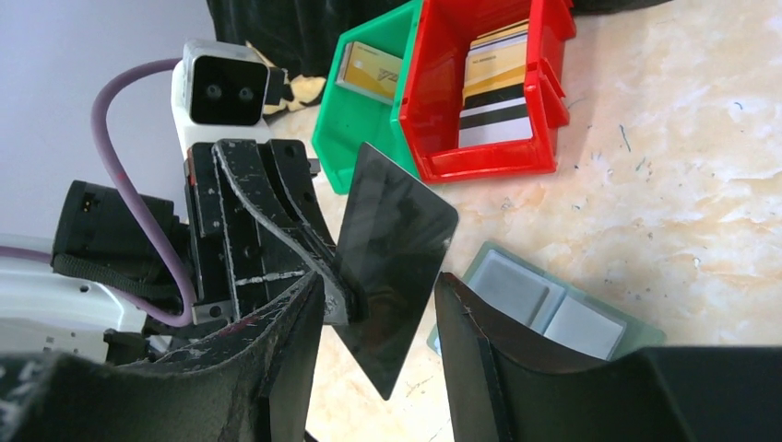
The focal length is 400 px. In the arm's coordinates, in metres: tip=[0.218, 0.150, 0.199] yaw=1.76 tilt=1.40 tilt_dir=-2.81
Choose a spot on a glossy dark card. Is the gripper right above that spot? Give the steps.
Glossy dark card: pixel (400, 221)
Going straight down, the gripper lands at: (380, 278)
Gap right in the image ≈ 0.020 m
Gap up in the image ≈ 0.011 m
Image right, in the arm's axes = (cos(yaw), sin(yaw)) = (cos(1.76), sin(1.76)) = (-0.188, 0.982)
Image up, in the arm's axes = (-sin(yaw), cos(yaw)) = (-0.982, -0.188)
Move = gap right × image right + gap up × image up = 0.020 × (-0.188, 0.982) + 0.011 × (-0.982, -0.188) = (-0.015, 0.018) m
Target = tip + move = (0.218, 0.150) + (-0.015, 0.018) = (0.203, 0.168) m
Length of the move = √((-0.015)² + 0.018²) = 0.023 m
Lined up (within 0.02 m)? 0.023 ≥ 0.02, so no
